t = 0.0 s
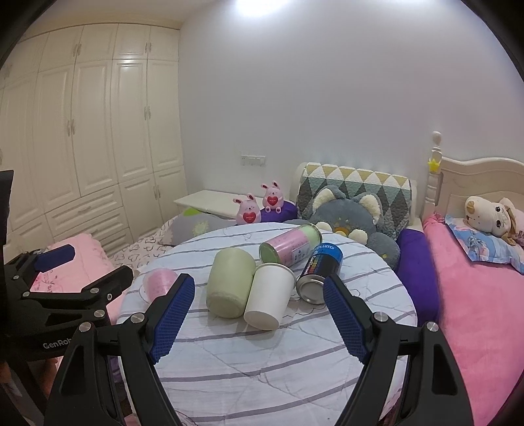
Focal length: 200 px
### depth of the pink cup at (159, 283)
The depth is 0.284 metres.

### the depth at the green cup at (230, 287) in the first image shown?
It's roughly 0.282 metres from the lens.

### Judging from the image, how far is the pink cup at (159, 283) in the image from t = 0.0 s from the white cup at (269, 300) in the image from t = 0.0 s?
I'd say 0.175 metres.

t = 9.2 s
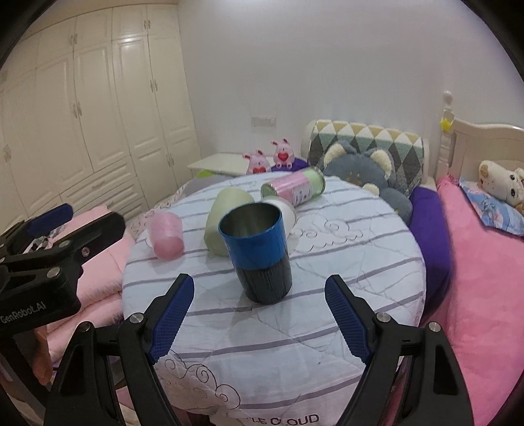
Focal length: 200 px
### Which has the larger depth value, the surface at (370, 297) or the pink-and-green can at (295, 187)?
That's the pink-and-green can at (295, 187).

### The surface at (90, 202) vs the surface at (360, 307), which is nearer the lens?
the surface at (360, 307)

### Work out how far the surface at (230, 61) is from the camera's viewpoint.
1.251 metres or so.

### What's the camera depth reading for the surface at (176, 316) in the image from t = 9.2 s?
About 0.087 metres from the camera.

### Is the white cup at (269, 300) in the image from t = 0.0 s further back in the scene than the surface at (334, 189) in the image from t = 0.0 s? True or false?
False.

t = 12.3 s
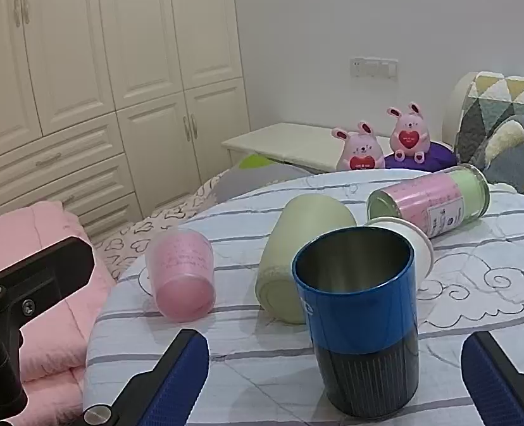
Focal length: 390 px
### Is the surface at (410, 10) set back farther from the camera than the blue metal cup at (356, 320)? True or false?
True.

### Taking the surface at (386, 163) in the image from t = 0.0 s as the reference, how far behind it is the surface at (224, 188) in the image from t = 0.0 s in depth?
0.848 metres behind.

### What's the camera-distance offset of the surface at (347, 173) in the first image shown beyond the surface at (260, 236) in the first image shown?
About 0.509 metres.

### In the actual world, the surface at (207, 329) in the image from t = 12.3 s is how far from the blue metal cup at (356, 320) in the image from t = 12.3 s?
Close to 0.177 metres.

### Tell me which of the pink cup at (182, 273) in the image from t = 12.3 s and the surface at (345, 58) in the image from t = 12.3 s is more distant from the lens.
My answer is the surface at (345, 58) in the image from t = 12.3 s.

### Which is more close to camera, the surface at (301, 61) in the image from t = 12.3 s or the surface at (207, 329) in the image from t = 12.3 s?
The surface at (207, 329) in the image from t = 12.3 s, it seems.

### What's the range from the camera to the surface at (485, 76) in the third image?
Estimated at 1.031 metres.

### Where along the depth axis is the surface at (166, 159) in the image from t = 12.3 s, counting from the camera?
2.065 metres.

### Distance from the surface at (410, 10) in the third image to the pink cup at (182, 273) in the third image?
It comes to 1.339 metres.

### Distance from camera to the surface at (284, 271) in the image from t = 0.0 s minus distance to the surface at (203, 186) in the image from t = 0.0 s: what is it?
Approximately -1.681 metres.

